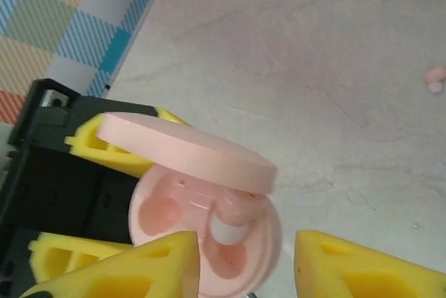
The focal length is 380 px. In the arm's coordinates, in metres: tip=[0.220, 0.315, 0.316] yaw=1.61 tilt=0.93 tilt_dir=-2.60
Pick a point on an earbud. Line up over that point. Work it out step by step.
Earbud: pixel (231, 225)
Spot straight below the gripper: (435, 236)
Offset right in the picture ≈ -0.013 m
Offset up in the picture ≈ 0.006 m
Picture right, in the arm's axes = (cos(yaw), sin(yaw)) = (cos(1.61), sin(1.61)) = (-0.039, 0.999)
Picture up, in the arm's axes = (-sin(yaw), cos(yaw)) = (-0.999, -0.039)
Move = offset right × picture right + offset up × picture up = -0.013 × (-0.039, 0.999) + 0.006 × (-0.999, -0.039) = (-0.005, -0.013) m
Goal = tip + move = (0.220, 0.315) + (-0.005, -0.013) = (0.215, 0.302) m
Length of the move = √((-0.005)² + (-0.013)²) = 0.014 m
Lined up before the move (within 0.02 m)? 0.014 < 0.02, so yes
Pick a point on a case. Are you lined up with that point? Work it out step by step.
Case: pixel (187, 149)
Spot straight below the gripper: (435, 236)
Offset right in the picture ≈ -0.008 m
Offset up in the picture ≈ 0.023 m
Picture right, in the arm's axes = (cos(yaw), sin(yaw)) = (cos(1.61), sin(1.61)) = (-0.039, 0.999)
Picture up, in the arm's axes = (-sin(yaw), cos(yaw)) = (-0.999, -0.039)
Move = offset right × picture right + offset up × picture up = -0.008 × (-0.039, 0.999) + 0.023 × (-0.999, -0.039) = (-0.023, -0.009) m
Goal = tip + move = (0.220, 0.315) + (-0.023, -0.009) = (0.197, 0.306) m
Length of the move = √((-0.023)² + (-0.009)²) = 0.025 m
Lined up (within 0.02 m)? 0.025 ≥ 0.02, so no
